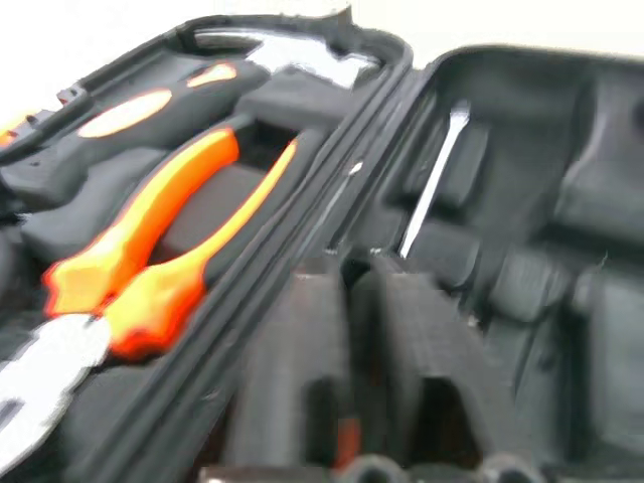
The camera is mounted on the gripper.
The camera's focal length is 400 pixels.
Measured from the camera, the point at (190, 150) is 147 mm away.
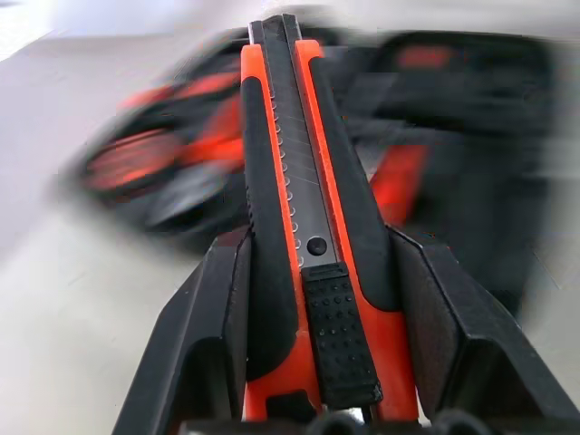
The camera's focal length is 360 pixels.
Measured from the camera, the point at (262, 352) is 73 mm away.
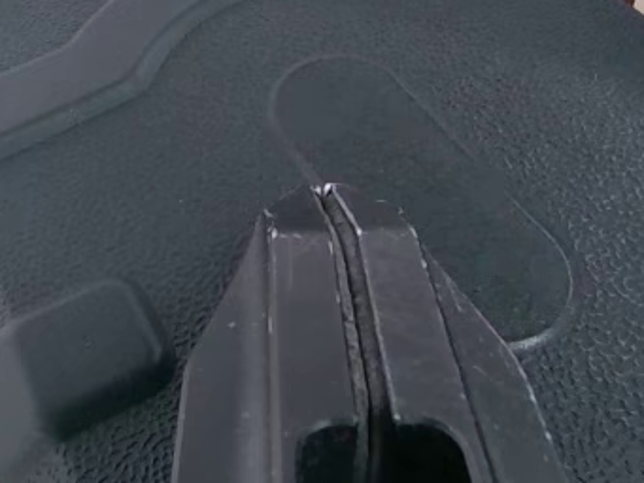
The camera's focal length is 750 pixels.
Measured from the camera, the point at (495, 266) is 106 mm away.
